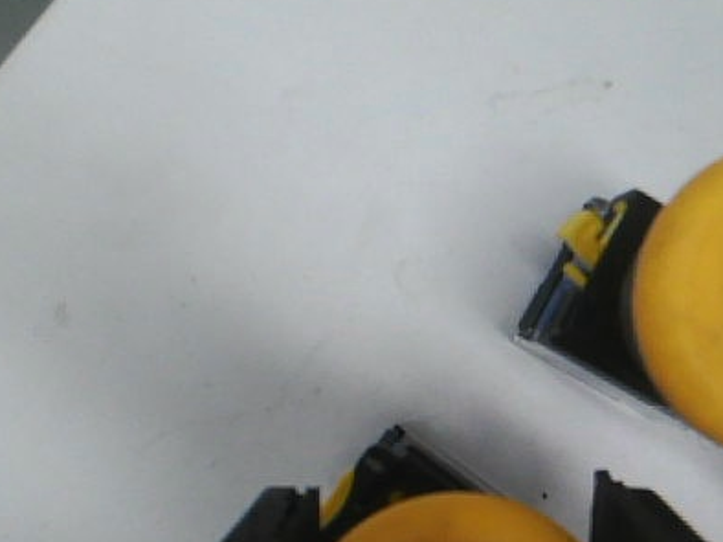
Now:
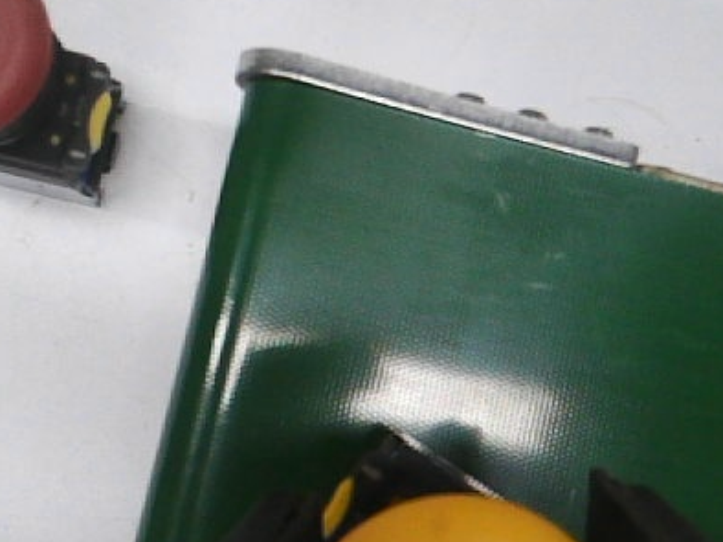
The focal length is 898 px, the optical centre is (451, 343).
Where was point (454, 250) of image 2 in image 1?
out of view
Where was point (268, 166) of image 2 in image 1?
out of view
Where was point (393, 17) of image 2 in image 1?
out of view
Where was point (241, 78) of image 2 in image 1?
out of view
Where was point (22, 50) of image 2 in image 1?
out of view
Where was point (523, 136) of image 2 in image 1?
out of view
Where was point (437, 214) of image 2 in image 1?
out of view
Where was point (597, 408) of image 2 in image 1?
out of view
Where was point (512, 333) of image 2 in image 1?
out of view
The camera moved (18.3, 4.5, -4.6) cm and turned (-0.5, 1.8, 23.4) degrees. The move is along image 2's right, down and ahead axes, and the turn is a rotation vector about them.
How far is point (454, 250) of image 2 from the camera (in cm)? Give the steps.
Match in image 1: out of view, so can't triangulate
Estimated depth ≈ 17.8 cm
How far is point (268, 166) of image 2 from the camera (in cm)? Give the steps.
Match in image 1: out of view, so can't triangulate
Estimated depth ≈ 17.4 cm
